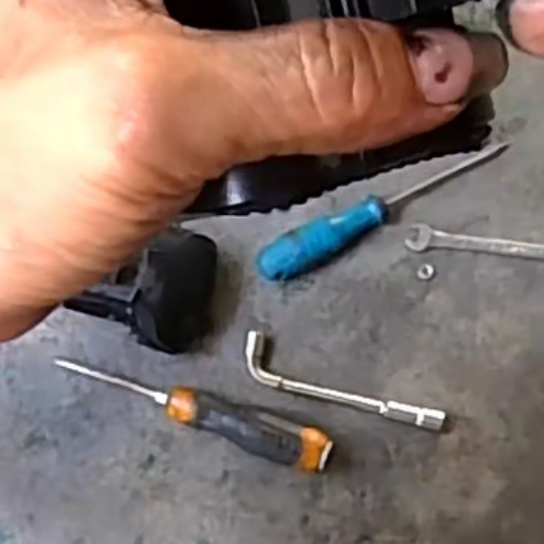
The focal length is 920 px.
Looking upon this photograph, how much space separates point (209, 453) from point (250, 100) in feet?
1.611

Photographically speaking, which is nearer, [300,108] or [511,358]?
[300,108]

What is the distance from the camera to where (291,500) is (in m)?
0.610

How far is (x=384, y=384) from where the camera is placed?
628mm

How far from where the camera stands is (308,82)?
0.524 feet

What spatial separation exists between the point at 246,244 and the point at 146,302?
0.097 metres

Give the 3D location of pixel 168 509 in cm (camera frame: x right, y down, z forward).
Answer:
(-6.9, 16.0, 61.4)

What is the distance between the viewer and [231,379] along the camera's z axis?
0.638 metres

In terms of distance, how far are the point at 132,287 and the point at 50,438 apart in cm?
12.9

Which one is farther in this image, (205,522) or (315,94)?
(205,522)

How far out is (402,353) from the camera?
632 mm

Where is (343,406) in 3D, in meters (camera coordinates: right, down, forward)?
(0.049, 0.093, 0.624)

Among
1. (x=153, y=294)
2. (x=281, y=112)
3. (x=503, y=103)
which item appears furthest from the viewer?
(x=503, y=103)

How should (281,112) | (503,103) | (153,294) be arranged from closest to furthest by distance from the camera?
(281,112) → (153,294) → (503,103)

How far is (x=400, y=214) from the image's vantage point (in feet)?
2.144

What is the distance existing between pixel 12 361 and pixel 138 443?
0.105 meters

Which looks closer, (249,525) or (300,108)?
(300,108)

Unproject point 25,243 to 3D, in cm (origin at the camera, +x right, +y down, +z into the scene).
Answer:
(-4.3, -0.5, 16.5)

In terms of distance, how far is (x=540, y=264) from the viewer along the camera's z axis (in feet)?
2.097

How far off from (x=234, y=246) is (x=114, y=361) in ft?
0.380

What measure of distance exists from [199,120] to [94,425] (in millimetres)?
506

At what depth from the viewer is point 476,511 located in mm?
603

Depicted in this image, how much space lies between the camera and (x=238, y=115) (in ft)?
0.515
